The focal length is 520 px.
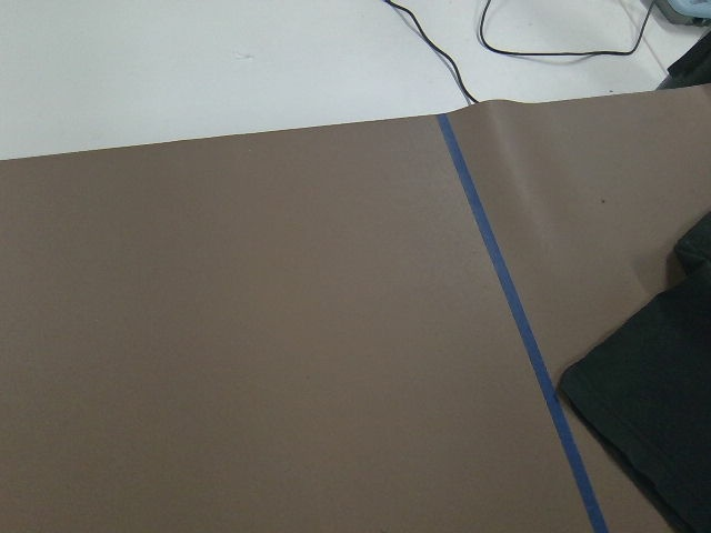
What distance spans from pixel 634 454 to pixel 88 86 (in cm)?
61.5

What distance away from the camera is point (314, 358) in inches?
14.44

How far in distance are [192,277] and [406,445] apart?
19.4 centimetres

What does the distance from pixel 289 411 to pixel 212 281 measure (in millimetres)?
110

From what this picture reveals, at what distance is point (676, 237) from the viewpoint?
458mm

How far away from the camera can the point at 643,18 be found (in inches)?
29.42

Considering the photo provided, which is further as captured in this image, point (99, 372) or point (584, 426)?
point (584, 426)

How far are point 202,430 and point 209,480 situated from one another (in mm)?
31

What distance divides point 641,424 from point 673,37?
62.7cm

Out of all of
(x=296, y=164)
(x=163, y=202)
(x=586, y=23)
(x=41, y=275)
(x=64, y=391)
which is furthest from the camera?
(x=586, y=23)

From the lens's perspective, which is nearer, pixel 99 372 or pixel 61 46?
pixel 99 372

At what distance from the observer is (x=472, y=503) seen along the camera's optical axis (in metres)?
0.341

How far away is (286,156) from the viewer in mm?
434

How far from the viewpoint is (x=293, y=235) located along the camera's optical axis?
1.327ft

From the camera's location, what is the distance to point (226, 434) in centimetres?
33.7

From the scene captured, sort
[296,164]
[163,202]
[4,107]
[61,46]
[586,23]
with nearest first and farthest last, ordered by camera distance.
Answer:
1. [163,202]
2. [296,164]
3. [4,107]
4. [61,46]
5. [586,23]

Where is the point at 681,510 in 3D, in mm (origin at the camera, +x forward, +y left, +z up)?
(356, -226, -167)

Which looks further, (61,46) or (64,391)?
(61,46)

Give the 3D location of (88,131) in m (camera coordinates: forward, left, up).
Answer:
(0.528, 0.274, 0.142)

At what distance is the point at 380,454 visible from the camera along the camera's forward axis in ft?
1.135

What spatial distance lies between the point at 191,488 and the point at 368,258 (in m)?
0.202

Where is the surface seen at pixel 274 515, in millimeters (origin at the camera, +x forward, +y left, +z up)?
(322, 51, -154)

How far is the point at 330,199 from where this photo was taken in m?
0.423
